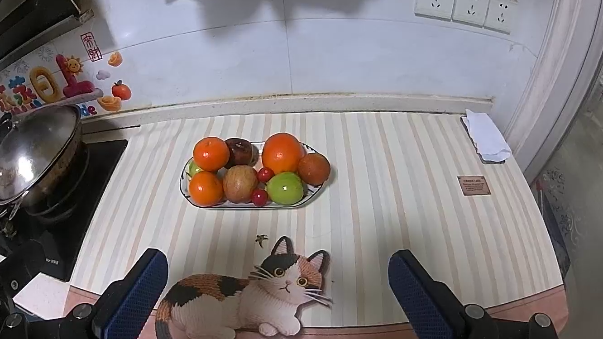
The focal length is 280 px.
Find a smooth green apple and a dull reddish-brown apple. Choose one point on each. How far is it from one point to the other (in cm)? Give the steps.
Smooth green apple: pixel (285, 188), depth ≈ 45.0 cm
Dull reddish-brown apple: pixel (240, 183), depth ≈ 45.9 cm
Gap across the image ≈ 7.5 cm
Depth gap = 45.9 - 45.0 = 0.9 cm
Straight-line distance = √(gap across the image² + depth gap²) = √(7.5² + 0.9²) = 7.6 cm
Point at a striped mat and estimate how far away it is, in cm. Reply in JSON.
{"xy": [392, 192], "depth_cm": 48.6}
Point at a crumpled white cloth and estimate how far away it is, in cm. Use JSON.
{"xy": [485, 136], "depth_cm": 51.8}
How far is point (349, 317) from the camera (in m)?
0.357
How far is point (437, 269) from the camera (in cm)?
37.8
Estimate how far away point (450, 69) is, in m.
0.529
